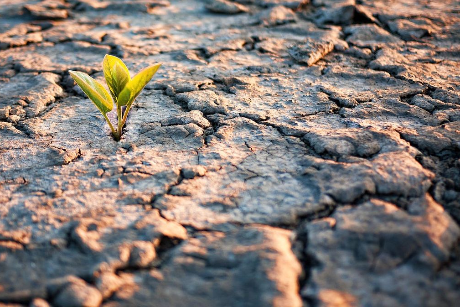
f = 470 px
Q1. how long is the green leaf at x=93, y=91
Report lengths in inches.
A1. 1.4

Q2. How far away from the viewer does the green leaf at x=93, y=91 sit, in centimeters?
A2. 31.2

